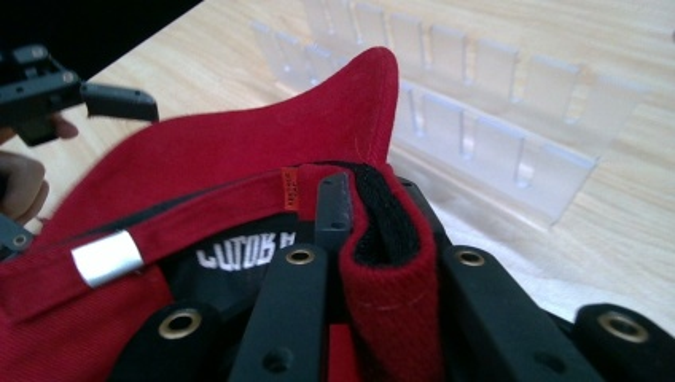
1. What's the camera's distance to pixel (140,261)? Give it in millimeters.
144 mm
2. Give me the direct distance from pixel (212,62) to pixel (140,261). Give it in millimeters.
334 mm
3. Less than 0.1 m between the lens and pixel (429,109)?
no
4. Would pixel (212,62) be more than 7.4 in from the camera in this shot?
yes
